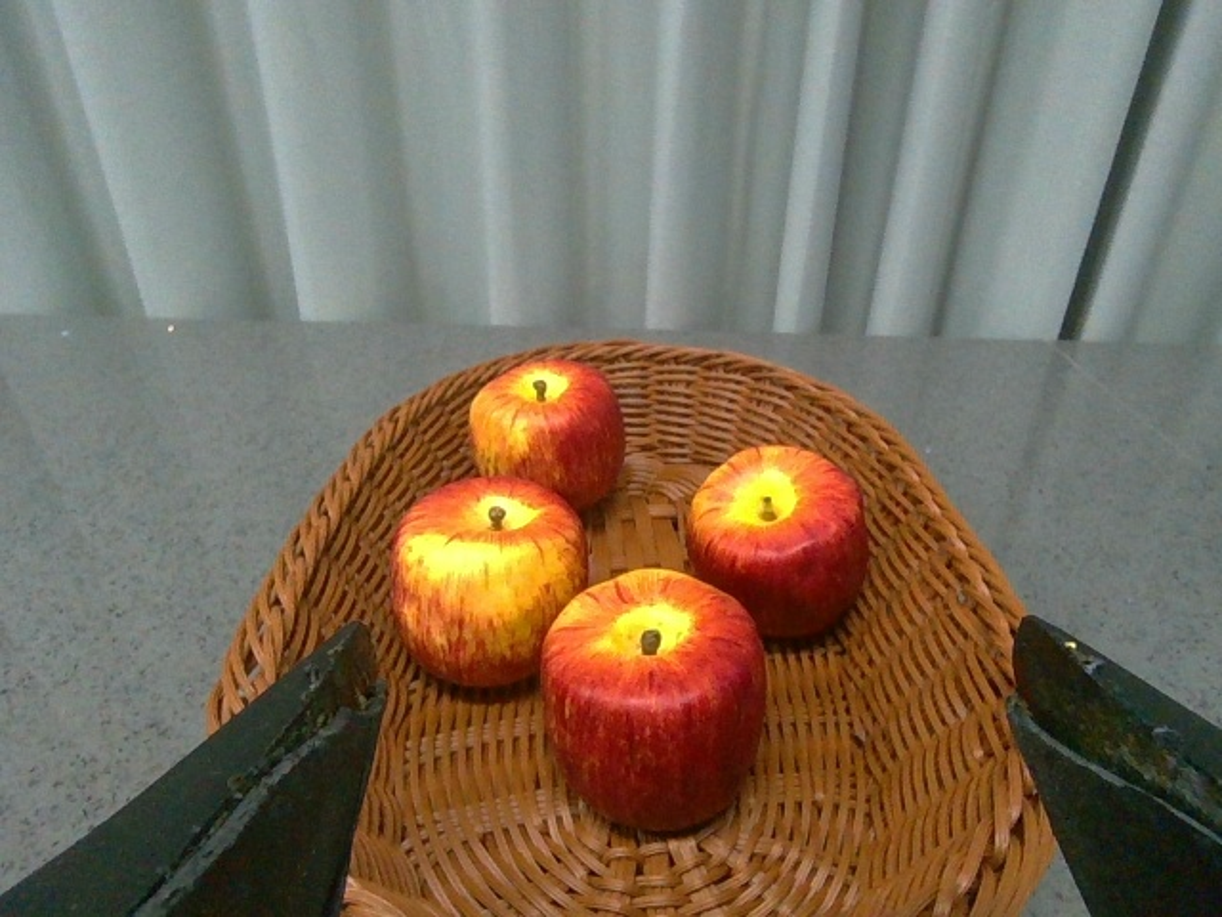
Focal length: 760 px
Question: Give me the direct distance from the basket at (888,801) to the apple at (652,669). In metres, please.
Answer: 0.090

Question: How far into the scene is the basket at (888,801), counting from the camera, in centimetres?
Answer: 22.8

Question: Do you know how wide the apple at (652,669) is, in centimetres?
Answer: 6.2

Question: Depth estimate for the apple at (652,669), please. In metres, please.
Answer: 0.203

